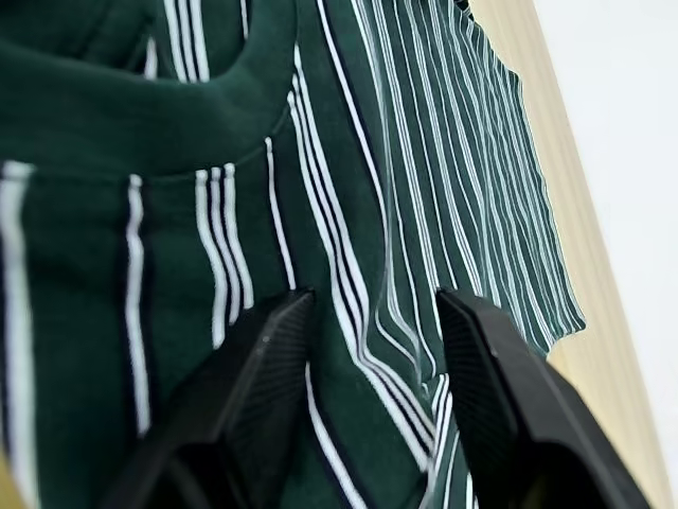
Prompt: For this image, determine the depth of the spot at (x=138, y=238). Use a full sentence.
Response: From the viewpoint of this photo, the spot at (x=138, y=238) is 3.0 inches away.

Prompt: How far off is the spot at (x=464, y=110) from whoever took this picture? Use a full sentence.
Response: The camera is separated from the spot at (x=464, y=110) by 10.6 inches.

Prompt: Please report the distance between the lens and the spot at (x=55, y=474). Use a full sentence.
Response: The distance between the camera and the spot at (x=55, y=474) comes out to 2.5 inches.

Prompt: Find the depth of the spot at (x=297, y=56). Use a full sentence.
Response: The spot at (x=297, y=56) has a depth from the camera of 4.9 inches.

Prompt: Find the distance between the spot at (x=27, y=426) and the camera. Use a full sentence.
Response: In camera coordinates, the spot at (x=27, y=426) has a depth of 2.5 inches.

